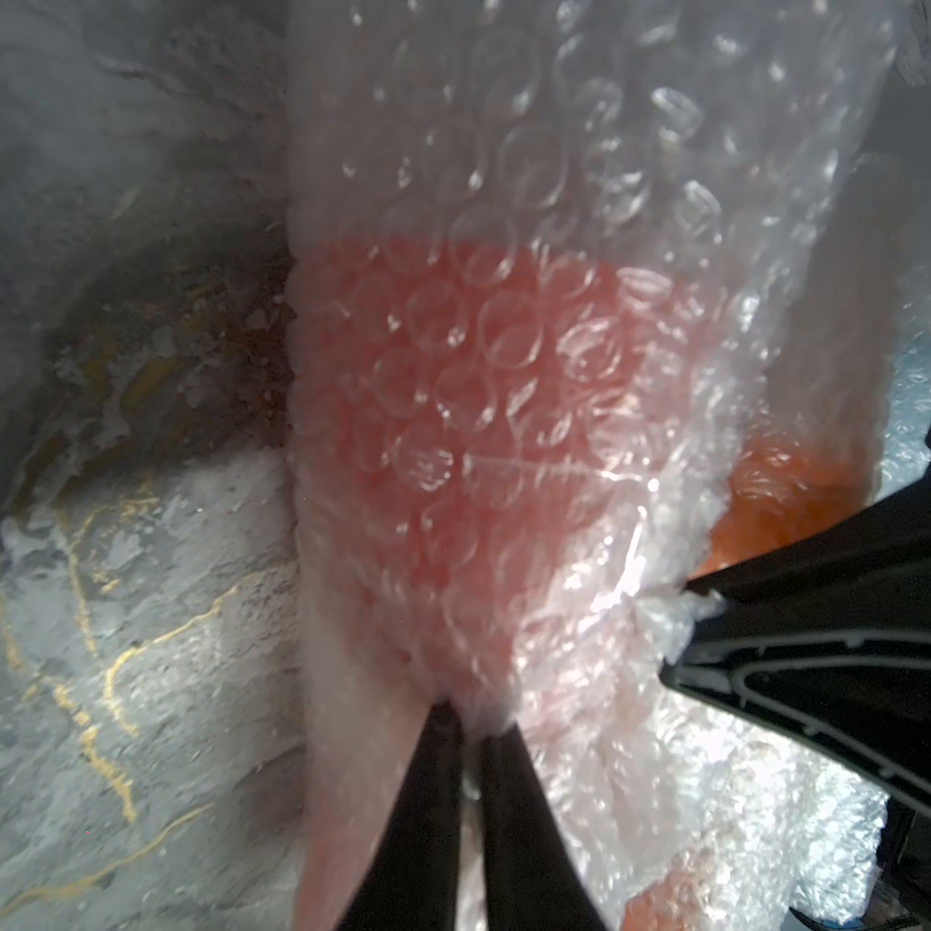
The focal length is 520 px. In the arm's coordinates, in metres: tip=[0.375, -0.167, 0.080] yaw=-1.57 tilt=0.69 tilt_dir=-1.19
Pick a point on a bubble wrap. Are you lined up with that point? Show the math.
Bubble wrap: at (562, 172)
Where the gripper would land if lowered vertically: (331, 588)
Error right in the image: about 0.004 m
Error up in the image: about 0.087 m
Image right, in the arm's axes = (cos(yaw), sin(yaw)) = (cos(-1.57), sin(-1.57)) = (0.001, -1.000)
Image up, in the arm's axes = (-sin(yaw), cos(yaw)) = (1.000, 0.001)
Move = error right * image right + error up * image up = 0.004 * (0.001, -1.000) + 0.087 * (1.000, 0.001) = (0.087, -0.004) m
Target = tip + move = (0.375, -0.167) + (0.087, -0.004) = (0.462, -0.171) m
Length of the move = sqrt(0.087^2 + (-0.004)^2) = 0.087 m
Lined up (within 0.02 m)? 0.087 >= 0.02, so no
